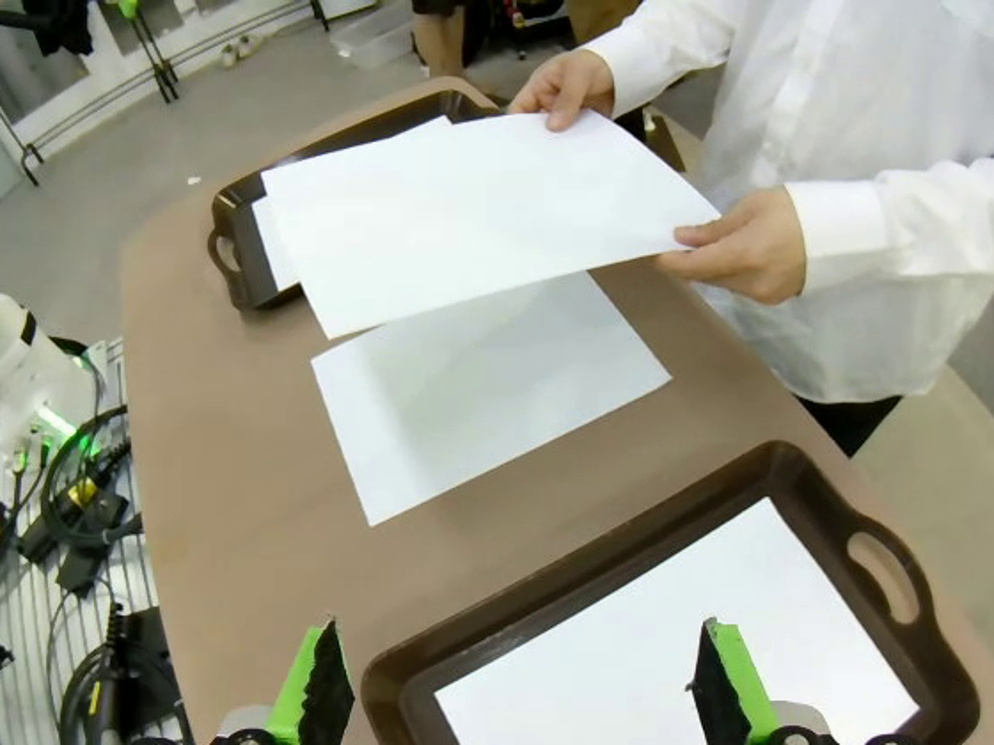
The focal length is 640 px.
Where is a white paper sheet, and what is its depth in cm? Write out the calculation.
Position in the image: (437, 398)
Edges: (340, 443), (617, 311)
Apparent size = √((617 − 340)² + (443 − 311)²) = 307 px
Real size ≈ 29.3 cm
Depth = focal length × real size ÷ apparent size = 640 × 29.3 ÷ 307 = 61.1 cm
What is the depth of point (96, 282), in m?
2.29
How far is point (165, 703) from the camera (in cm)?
59.5
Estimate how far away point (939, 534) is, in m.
1.30
